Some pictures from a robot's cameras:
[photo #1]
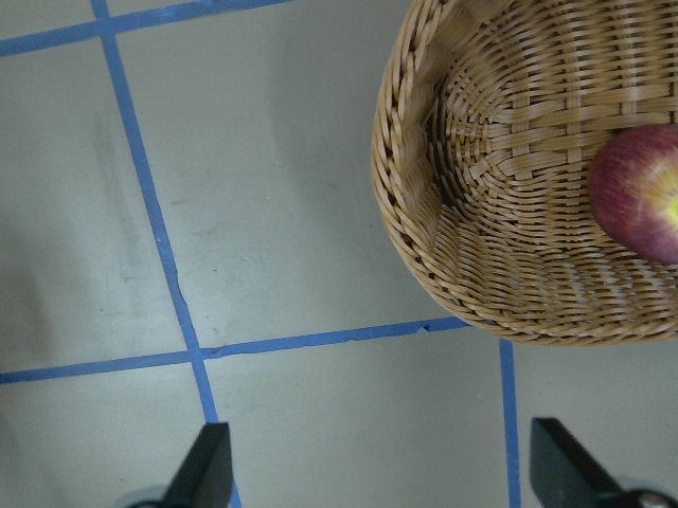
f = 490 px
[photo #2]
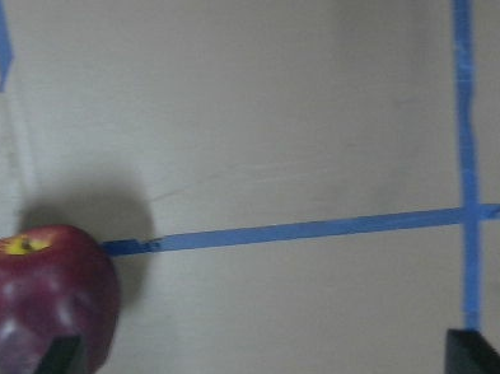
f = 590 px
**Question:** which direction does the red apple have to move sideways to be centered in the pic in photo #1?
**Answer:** left

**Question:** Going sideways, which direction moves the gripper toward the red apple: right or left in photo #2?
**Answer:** left

